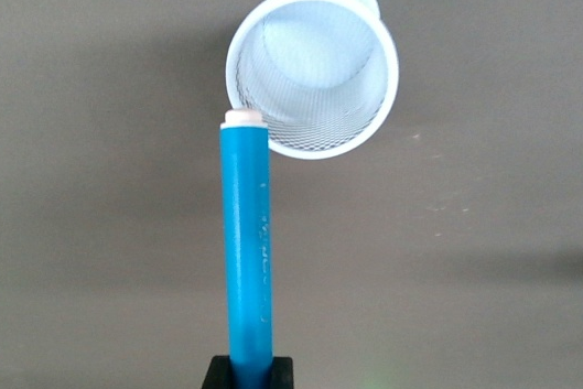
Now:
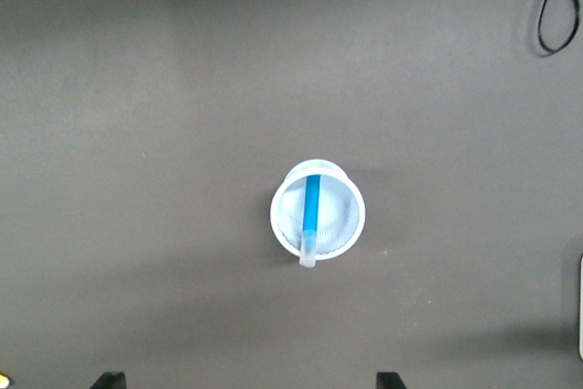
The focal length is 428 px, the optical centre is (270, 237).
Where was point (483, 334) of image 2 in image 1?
[526, 254]
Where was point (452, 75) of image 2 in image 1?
out of view
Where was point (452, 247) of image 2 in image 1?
[521, 137]
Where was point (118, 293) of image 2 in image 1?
[31, 163]
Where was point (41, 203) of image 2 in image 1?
out of view
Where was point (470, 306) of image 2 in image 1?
[520, 220]
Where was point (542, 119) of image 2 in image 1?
out of view
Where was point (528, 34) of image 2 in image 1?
out of view
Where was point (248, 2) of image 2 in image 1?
out of view
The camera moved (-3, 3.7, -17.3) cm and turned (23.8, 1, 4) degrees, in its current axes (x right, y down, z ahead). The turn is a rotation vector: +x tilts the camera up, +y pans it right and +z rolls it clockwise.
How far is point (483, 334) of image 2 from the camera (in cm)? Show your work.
Match in image 1: (526, 254)
Lens distortion: small
Corrected for the turn = (526, 254) rotated by (-23.8, -1, -4) degrees = (548, 424)
Disparity in y = 424 - 334 = 90 px
Pixels from centre = 424 - 237 = 187 px
Depth = (focal length × move down - pixels from centre × move ahead) / disparity = (428 × 3.7 - 187 × (-17.3)) / 90 = (1583.6 - (-3235.1)) / 90 = 4818.7 / 90 = 53.5 cm
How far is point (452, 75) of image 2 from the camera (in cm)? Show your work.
Match in image 1: out of view, so can't triangulate
Depth ≈ 46.1 cm
